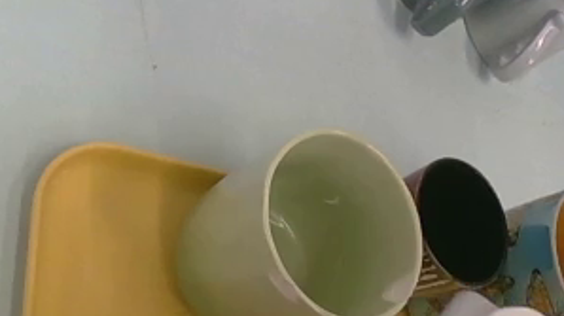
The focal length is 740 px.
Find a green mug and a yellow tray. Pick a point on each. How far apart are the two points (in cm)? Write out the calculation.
Green mug: at (299, 245), depth ~ 39.4 cm
Yellow tray: at (69, 229), depth ~ 32.1 cm
Gap in the image plane ~ 9.3 cm
Depth gap = 39.4 - 32.1 = 7.3 cm
Total distance = sqrt(gap in the image plane**2 + depth gap**2) = sqrt(9.3**2 + 7.3**2) = 11.8 cm
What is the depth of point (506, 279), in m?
0.390
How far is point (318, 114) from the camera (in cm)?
44.3
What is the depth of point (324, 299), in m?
0.371
